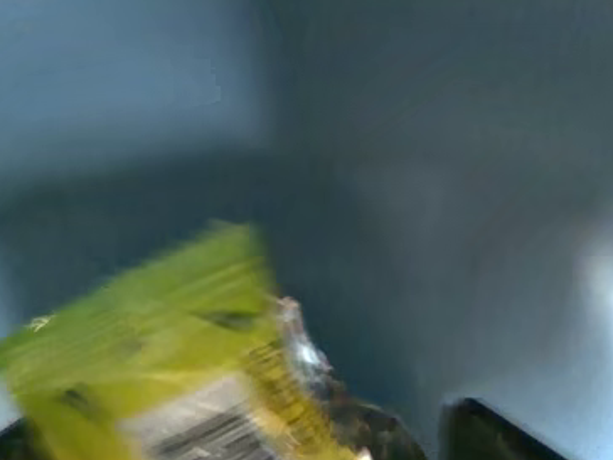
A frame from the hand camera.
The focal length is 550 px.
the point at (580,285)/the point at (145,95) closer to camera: The point at (145,95)
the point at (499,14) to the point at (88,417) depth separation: 1.5 inches
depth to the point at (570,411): 4.7 inches
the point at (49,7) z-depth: 3.5 inches
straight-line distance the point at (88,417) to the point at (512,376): 3.3 inches
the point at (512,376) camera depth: 4.6 inches
